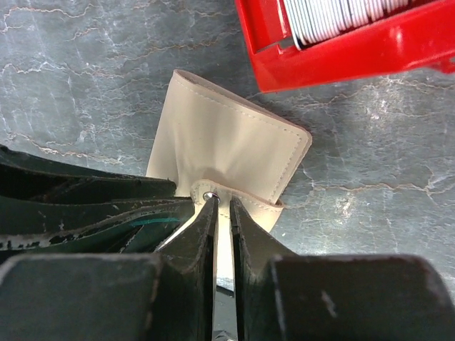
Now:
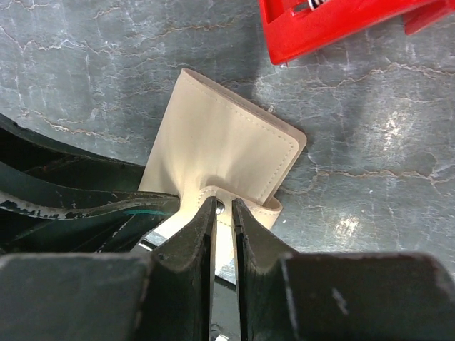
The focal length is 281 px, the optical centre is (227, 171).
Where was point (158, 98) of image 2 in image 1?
[147, 118]
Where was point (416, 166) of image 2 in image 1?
[412, 179]
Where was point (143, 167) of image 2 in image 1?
moved
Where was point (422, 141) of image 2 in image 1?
[417, 154]
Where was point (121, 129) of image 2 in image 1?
[112, 150]
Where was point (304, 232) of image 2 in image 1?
[304, 244]
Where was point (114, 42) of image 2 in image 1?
[96, 63]
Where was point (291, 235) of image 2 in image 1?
[291, 246]
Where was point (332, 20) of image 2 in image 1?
[321, 67]
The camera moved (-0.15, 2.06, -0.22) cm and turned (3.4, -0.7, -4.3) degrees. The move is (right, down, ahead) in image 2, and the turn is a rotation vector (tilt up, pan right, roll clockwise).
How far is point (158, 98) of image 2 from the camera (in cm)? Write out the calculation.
Same point in image 1: (147, 118)
Lens distortion: small
With the camera's turn undone = (147, 118) rotated by (-3.4, 0.7, 4.3) degrees = (155, 130)
Disparity in y = 130 - 98 = 32 px
Pixels from centre = 130 - 171 = -41 px
Depth = (focal length * move down - pixels from centre * move ahead) / disparity = (281 * 2.06 - (-41) * (-0.22)) / 32 = (578.86 - 9.02) / 32 = 569.84 / 32 = 17.8 cm
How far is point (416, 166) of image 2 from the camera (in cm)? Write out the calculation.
Same point in image 1: (412, 179)
Lens distortion: small
With the camera's turn undone = (412, 179) rotated by (-3.4, 0.7, 4.3) degrees = (416, 210)
Disparity in y = 210 - 166 = 44 px
Pixels from centre = 210 - 171 = 39 px
Depth = (focal length * move down - pixels from centre * move ahead) / disparity = (281 * 2.06 - 39 * (-0.22)) / 44 = (578.86 - (-8.58)) / 44 = 587.44 / 44 = 13.4 cm
